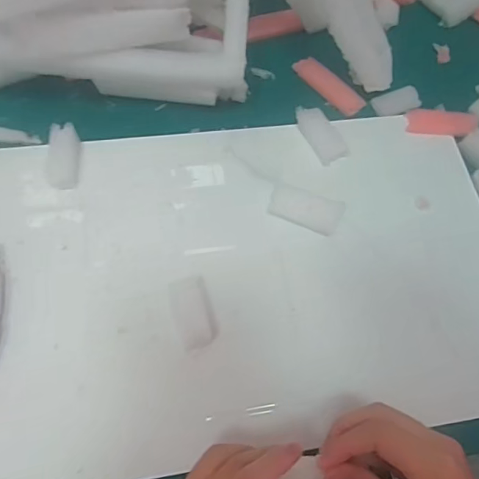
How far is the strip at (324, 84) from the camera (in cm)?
54.0
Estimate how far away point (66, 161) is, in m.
0.45
